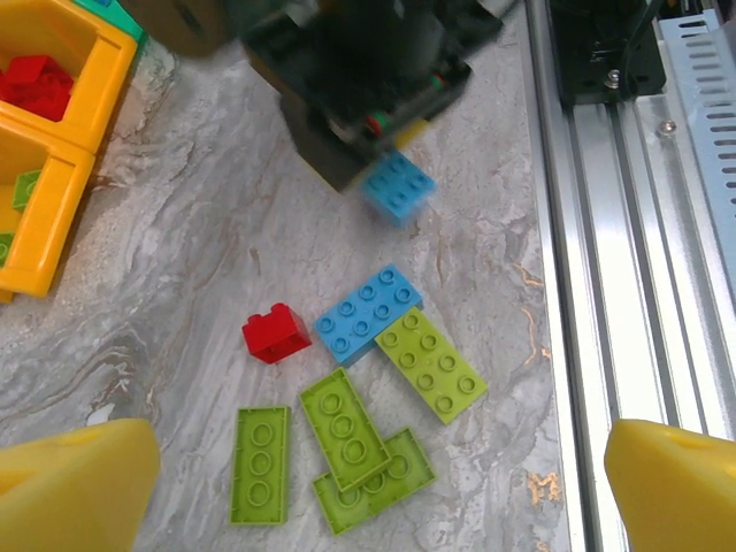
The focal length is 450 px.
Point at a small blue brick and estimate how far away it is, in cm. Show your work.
Pixel: (399, 188)
Opposite edges: (377, 211), (415, 165)
Apparent size = √((415 - 377)² + (211 - 165)²) = 60 px
Real size ≈ 3.5 cm
Depth = focal length × real size / apparent size = 450 × 3.5 / 60 = 26.2 cm
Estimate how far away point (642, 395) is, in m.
0.252
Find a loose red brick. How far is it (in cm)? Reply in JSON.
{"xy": [277, 331], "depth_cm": 26.9}
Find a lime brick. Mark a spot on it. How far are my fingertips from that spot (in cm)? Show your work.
Where the fingertips would meet: at (379, 446), depth ≈ 9.3 cm
Lime brick: at (431, 363), depth ≈ 25.8 cm
Ahead = object depth - fingertip depth = 25.8 - 9.3 = 16.5 cm
Right of the fingertips ≈ 3.2 cm
Down from the fingertips ≈ 1.5 cm
Total distance = √(ahead² + right² + down²) = √(16.5² + 3.2² + 1.5²) = 16.9 cm
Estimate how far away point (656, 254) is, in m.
0.279
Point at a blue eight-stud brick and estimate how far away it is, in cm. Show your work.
Pixel: (366, 314)
Opposite edges: (327, 347), (407, 280)
Apparent size = √((407 - 327)² + (347 - 280)²) = 104 px
Real size ≈ 6.3 cm
Depth = focal length × real size / apparent size = 450 × 6.3 / 104 = 27.3 cm
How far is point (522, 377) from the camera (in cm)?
26.5
